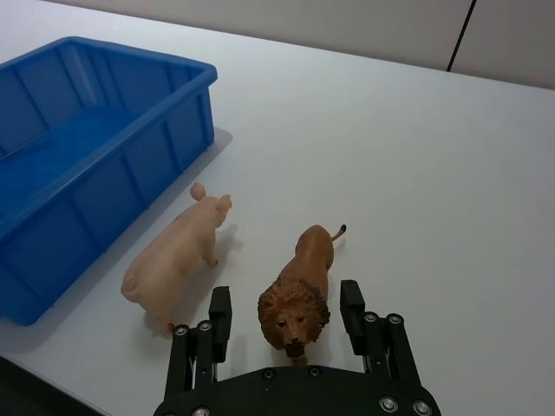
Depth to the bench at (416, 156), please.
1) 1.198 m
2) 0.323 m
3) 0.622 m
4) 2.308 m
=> 2) 0.323 m
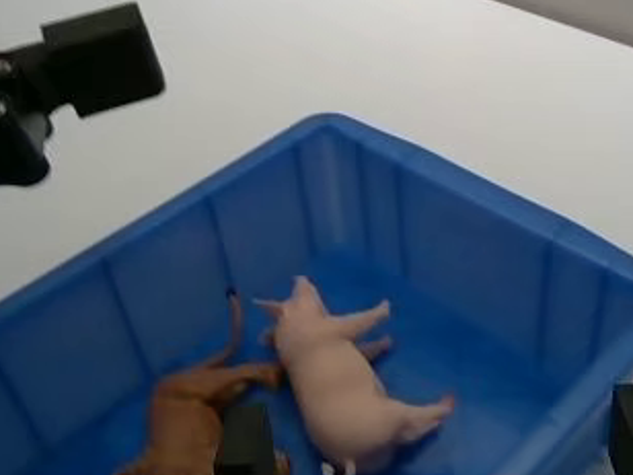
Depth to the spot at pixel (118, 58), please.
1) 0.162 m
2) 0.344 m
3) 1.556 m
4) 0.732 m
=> 1) 0.162 m
